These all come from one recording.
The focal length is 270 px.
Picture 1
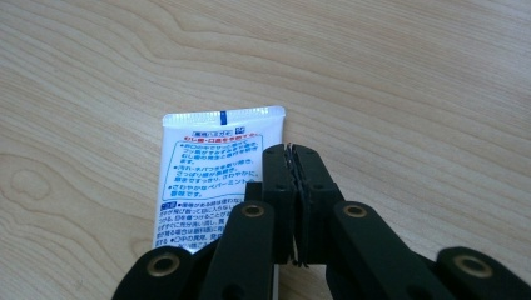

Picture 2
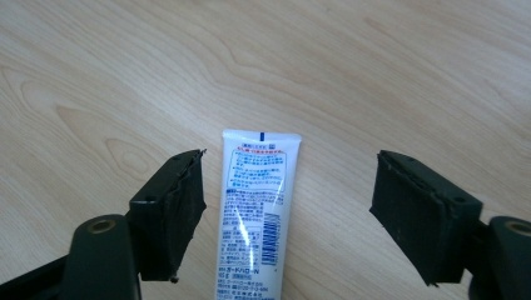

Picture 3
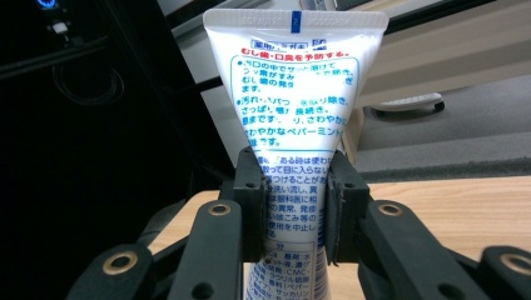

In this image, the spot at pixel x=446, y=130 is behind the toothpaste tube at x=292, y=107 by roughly one hundred thirty-two centimetres.
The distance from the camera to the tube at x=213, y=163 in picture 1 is twelve centimetres.
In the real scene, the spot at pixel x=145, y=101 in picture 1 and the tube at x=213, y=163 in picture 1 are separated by six centimetres, point to point.
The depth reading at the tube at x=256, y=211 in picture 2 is eighteen centimetres.
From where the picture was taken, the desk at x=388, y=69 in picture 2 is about twenty-four centimetres away.
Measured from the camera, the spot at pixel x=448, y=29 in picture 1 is fifteen centimetres away.
